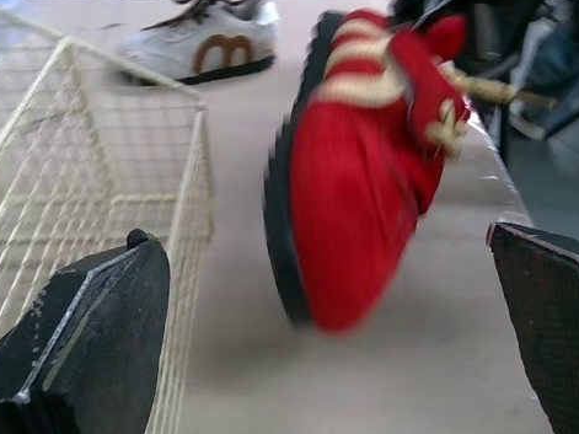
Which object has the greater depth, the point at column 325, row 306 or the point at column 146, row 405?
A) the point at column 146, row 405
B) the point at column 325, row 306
B) the point at column 325, row 306
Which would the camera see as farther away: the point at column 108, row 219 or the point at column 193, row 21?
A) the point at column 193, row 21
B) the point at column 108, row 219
A) the point at column 193, row 21
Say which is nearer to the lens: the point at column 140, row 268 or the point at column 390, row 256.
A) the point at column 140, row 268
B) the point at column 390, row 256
A) the point at column 140, row 268
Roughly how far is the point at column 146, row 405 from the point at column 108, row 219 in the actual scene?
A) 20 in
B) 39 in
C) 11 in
C) 11 in
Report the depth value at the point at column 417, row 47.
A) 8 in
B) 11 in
A) 8 in
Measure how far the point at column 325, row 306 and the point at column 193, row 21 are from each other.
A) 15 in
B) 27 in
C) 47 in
A) 15 in
